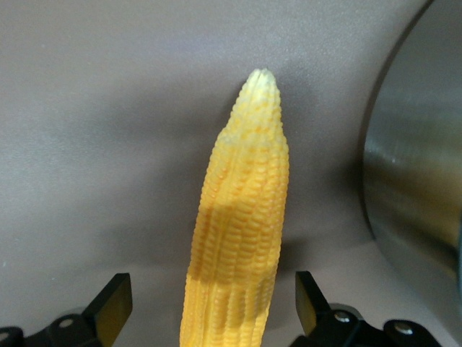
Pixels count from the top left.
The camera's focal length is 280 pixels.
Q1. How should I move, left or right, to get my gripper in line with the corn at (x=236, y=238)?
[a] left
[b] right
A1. b

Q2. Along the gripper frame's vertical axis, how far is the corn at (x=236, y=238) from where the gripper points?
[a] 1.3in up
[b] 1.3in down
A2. a

